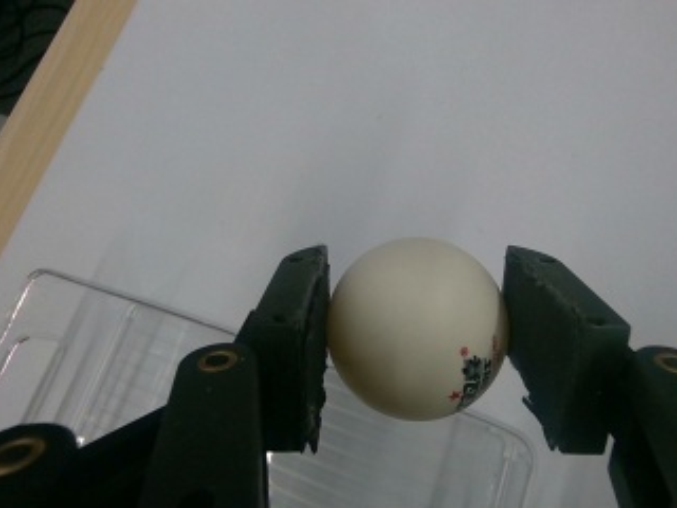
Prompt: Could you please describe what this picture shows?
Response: A dark two-jaw gripper holds a cream-white ball with a small printed marking above a clear plastic tray on a white surface.

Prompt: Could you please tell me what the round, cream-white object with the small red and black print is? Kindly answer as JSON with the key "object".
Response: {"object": "ball"}

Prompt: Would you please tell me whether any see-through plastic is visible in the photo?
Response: Yes, there is.

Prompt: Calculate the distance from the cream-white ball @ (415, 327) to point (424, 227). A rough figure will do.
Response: around 22 cm

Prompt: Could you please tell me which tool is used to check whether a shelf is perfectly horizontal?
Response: A spirit level.

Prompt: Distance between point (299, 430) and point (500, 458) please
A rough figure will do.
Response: around 20 cm

